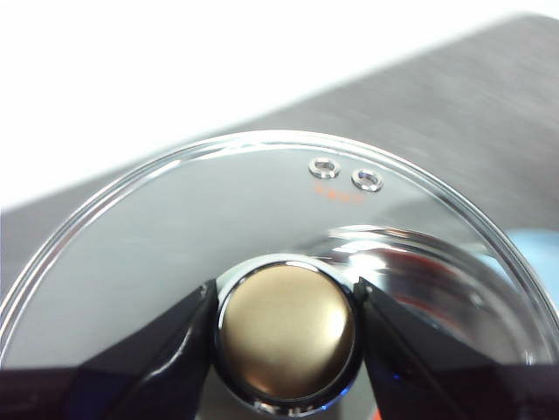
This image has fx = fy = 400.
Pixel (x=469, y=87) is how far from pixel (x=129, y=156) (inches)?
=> 27 inches
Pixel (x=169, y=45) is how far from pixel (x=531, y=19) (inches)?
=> 37 inches
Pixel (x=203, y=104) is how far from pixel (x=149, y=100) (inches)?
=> 4 inches
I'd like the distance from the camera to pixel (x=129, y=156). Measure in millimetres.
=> 731 millimetres
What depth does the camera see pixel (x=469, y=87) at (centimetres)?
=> 82 centimetres
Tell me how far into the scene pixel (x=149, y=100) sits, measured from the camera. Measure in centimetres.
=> 69 centimetres
